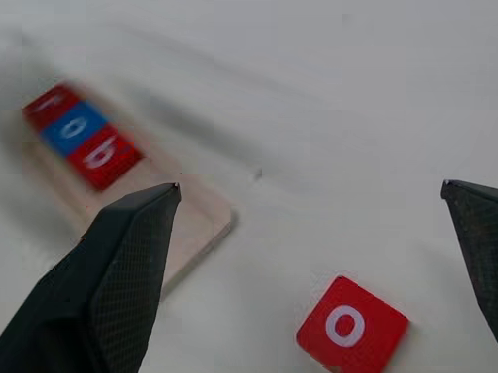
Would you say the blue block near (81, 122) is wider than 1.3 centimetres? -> yes
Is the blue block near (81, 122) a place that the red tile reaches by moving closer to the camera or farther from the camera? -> farther
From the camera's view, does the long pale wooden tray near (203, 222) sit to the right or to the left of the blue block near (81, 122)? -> right
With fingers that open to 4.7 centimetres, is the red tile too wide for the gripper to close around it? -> no
